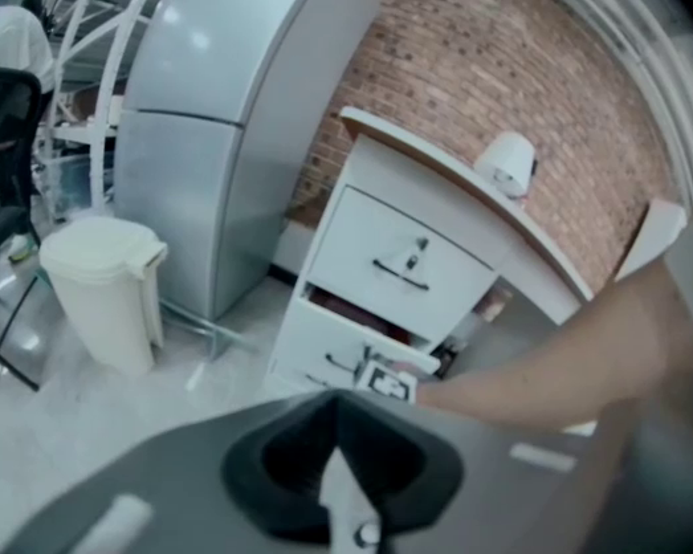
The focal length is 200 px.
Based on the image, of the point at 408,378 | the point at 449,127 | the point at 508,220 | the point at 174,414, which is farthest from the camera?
the point at 449,127

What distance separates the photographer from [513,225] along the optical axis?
10.21 inches

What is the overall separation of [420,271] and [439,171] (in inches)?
6.14

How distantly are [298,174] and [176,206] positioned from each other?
542 millimetres

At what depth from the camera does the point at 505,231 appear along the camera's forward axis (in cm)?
27.4

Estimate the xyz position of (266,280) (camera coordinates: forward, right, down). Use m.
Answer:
(1.037, -0.432, 0.015)

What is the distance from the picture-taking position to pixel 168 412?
34.5 centimetres

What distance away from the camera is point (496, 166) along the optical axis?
514 millimetres

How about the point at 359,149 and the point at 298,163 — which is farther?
the point at 298,163

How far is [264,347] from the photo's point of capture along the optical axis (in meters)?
0.69

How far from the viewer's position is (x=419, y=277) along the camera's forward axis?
1.091 ft

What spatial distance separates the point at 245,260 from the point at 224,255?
0.584 ft

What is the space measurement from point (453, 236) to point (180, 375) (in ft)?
2.51

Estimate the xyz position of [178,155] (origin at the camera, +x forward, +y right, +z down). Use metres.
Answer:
(0.350, -0.396, -0.302)

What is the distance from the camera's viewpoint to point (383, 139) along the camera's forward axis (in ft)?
0.78

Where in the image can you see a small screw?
(366,533)

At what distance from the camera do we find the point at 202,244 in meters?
0.45

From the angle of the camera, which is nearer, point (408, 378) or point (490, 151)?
point (408, 378)
